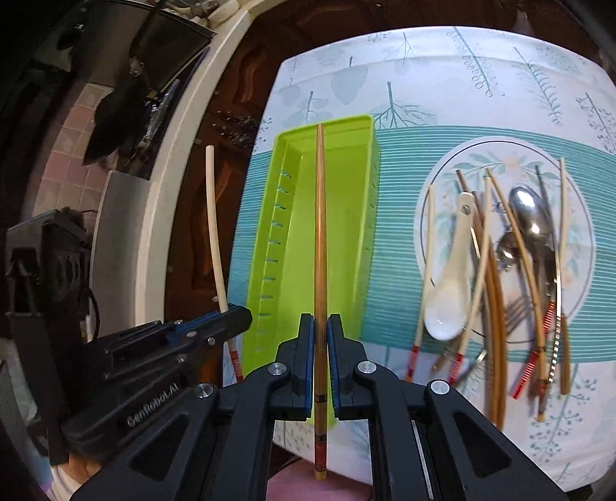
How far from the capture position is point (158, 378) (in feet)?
0.259

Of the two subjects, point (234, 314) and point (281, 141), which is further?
point (281, 141)

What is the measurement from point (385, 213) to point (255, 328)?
0.595 feet

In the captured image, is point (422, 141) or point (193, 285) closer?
point (422, 141)

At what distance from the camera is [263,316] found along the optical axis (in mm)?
256

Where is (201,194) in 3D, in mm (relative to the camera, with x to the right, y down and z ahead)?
(-217, -131, 390)

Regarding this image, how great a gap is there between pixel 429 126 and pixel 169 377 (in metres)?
0.298

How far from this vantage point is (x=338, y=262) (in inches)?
9.44

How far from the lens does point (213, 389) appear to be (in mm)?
66

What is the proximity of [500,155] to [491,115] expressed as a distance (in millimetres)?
54

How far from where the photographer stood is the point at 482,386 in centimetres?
15.6

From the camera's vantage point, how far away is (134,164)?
0.429 metres

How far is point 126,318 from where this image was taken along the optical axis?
0.308 m

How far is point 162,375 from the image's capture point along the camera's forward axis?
0.267 feet

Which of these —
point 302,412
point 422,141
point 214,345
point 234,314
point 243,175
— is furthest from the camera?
point 243,175

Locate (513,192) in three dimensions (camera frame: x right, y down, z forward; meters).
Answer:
(0.181, -0.067, 0.156)

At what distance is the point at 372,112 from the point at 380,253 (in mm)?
174

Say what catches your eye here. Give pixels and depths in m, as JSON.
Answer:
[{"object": "darker brown chopstick", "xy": [320, 239], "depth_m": 0.131}, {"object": "tray", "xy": [270, 239], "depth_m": 0.253}]
